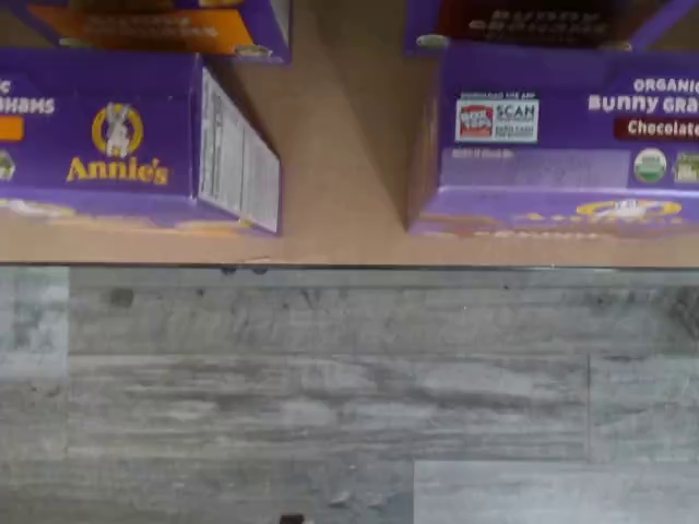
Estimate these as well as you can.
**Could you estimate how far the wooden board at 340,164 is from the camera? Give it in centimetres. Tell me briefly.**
40.5 centimeters.

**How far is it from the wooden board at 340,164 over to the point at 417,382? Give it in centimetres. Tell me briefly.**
approx 16.9 centimeters

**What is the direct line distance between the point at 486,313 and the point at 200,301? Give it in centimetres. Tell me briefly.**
Best guess: 20.6 centimeters.

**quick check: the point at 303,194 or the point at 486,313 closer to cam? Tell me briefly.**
I'd say the point at 303,194.

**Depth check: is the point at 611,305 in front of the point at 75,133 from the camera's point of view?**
no

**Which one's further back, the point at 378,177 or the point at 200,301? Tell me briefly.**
That would be the point at 200,301.

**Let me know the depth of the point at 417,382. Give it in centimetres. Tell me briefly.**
I'd say 47.1 centimeters.

